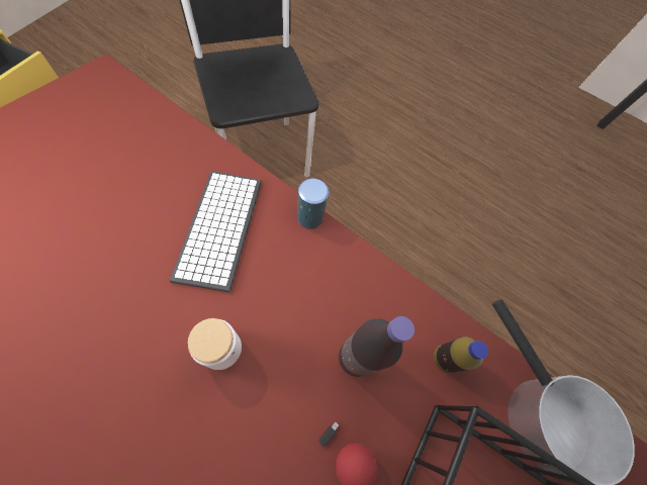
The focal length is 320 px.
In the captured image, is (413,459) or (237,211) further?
(237,211)

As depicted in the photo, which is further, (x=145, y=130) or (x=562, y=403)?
(x=145, y=130)

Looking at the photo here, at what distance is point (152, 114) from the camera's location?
0.904 meters

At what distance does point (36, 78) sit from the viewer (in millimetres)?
1060

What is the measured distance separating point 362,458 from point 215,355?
0.982ft

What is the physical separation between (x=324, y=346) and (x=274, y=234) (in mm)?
282

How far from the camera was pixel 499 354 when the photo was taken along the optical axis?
0.709 meters

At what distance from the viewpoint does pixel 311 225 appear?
2.553ft

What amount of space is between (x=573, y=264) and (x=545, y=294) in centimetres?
26.6

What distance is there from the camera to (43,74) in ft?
3.524

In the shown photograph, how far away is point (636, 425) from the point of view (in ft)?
4.385

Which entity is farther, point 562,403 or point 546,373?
point 562,403

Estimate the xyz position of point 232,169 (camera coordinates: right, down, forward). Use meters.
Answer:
(-0.240, -0.192, 0.851)

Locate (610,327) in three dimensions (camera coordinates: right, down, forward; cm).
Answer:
(134.0, 39.9, 151.7)

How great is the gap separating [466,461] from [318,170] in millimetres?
1421

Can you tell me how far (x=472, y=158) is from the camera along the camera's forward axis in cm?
190.0

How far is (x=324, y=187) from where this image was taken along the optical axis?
70.7cm

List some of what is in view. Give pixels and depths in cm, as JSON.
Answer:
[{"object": "pot", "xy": [569, 418], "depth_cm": 66.1}, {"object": "bottle", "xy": [375, 346], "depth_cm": 46.6}, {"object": "jar", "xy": [214, 344], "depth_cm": 55.5}, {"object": "keyboard", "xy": [217, 232], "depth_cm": 74.9}]
